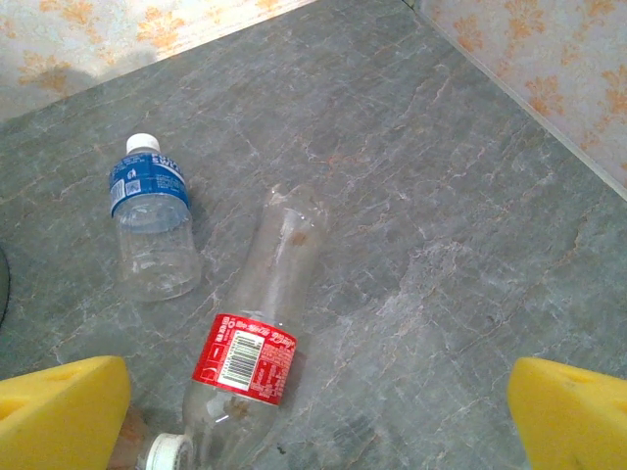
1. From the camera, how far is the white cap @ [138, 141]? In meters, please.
0.361 m
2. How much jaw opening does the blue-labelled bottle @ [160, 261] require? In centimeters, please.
5.9 cm
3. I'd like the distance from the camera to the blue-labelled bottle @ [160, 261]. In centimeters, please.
28.7 cm
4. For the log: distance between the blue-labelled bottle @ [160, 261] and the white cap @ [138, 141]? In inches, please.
5.6 in
